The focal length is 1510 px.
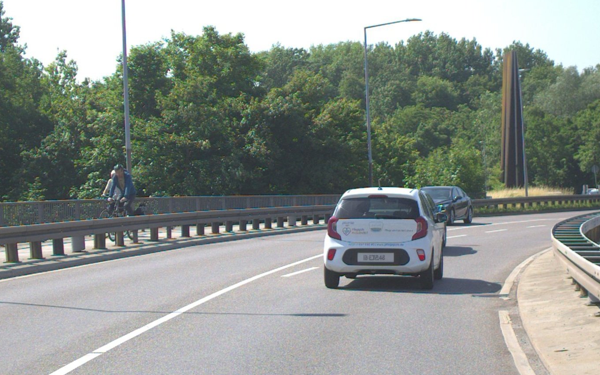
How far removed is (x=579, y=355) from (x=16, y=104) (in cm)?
6576

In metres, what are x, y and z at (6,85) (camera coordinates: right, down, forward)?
(-14.82, -5.14, 75.98)

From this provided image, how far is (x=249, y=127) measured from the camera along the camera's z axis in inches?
2610

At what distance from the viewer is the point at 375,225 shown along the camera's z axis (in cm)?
2139

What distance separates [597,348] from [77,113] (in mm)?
62020

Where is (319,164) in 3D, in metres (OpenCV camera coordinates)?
(0.88, -1.00, 67.06)

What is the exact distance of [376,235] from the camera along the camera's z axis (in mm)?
21384

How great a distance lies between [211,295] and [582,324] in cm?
612

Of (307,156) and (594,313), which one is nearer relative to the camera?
(594,313)

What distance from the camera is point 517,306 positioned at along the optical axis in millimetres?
18468

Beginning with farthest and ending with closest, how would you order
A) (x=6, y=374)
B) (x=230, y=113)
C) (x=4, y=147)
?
(x=4, y=147), (x=230, y=113), (x=6, y=374)

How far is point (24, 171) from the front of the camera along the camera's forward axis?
77.4m

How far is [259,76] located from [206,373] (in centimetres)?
5986

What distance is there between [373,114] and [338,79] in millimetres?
2311

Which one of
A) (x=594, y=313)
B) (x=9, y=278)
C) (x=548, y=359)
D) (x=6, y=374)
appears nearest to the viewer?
(x=6, y=374)

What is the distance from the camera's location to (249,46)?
227 feet

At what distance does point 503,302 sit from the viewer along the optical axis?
19281 millimetres

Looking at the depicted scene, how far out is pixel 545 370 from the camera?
12360mm

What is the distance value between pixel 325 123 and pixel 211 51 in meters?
6.62

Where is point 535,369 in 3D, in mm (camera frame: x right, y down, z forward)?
(1930, 1489, 12422)

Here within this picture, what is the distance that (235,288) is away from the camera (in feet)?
70.1

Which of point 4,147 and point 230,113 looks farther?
point 4,147
